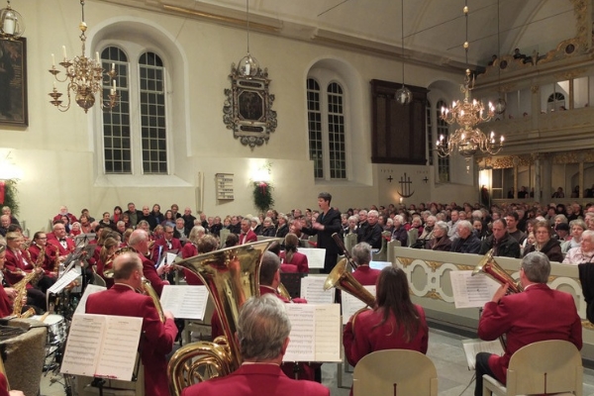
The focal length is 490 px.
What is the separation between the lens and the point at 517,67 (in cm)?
1903

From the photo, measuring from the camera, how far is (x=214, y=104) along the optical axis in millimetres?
14383

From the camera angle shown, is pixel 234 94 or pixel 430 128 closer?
pixel 234 94

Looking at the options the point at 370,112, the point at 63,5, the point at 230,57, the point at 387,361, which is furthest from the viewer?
the point at 370,112

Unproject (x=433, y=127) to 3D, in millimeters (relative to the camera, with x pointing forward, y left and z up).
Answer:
(20812, -5766, 2999)

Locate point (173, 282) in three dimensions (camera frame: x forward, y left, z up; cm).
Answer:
(773, 194, -133)

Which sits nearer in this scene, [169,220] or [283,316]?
[283,316]

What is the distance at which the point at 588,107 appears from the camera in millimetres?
16828

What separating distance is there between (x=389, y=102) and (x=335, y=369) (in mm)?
14657

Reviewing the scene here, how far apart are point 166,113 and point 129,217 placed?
3.88m

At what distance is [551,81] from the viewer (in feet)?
59.2

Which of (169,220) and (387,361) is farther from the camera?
(169,220)

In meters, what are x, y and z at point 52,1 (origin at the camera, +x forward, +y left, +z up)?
(11.89, 5.91, 4.76)

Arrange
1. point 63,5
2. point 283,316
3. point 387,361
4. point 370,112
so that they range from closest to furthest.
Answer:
point 283,316, point 387,361, point 63,5, point 370,112

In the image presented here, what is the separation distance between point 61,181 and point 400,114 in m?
12.0

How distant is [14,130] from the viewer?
11.5 meters

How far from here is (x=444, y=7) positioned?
59.9 ft

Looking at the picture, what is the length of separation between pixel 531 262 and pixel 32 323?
3.17 meters

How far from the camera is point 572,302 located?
9.79 feet

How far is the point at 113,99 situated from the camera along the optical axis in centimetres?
962

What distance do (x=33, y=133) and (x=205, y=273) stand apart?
11.4 meters

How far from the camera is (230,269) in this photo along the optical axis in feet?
7.15

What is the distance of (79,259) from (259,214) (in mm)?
7993
